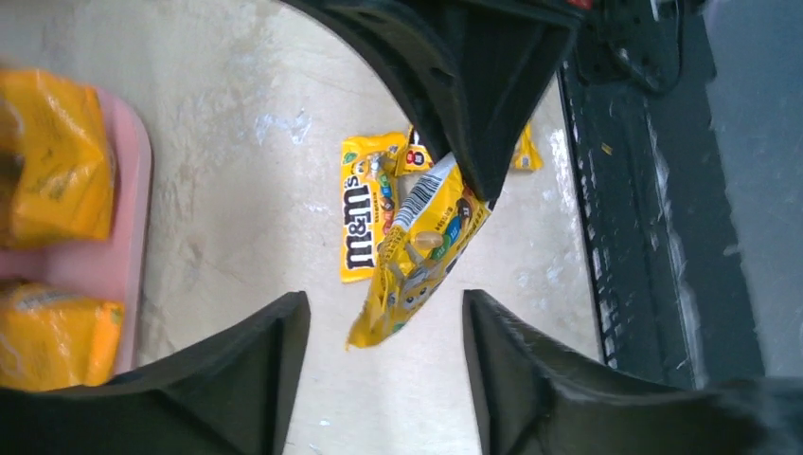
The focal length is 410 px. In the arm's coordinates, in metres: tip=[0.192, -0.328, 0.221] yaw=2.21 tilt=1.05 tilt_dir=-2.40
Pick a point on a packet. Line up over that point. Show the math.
Packet: pixel (441, 217)
Where the gripper would land: (388, 300)
Offset right in the picture ≈ 0.019 m
Offset up in the picture ≈ 0.032 m
Picture right, in the arm's axes = (cos(yaw), sin(yaw)) = (cos(2.21), sin(2.21)) = (-0.597, 0.803)
Picture up, in the arm's axes = (-sin(yaw), cos(yaw)) = (-0.803, -0.597)
Move = offset right × picture right + offset up × picture up = 0.019 × (-0.597, 0.803) + 0.032 × (-0.803, -0.597) = (-0.037, -0.004) m
New position = tip + move = (0.192, -0.328) + (-0.037, -0.004) = (0.155, -0.332) m
Length of the move = √((-0.037)² + (-0.004)²) = 0.037 m
Lined up before moving (within 0.02 m)? 0.037 ≥ 0.02, so no
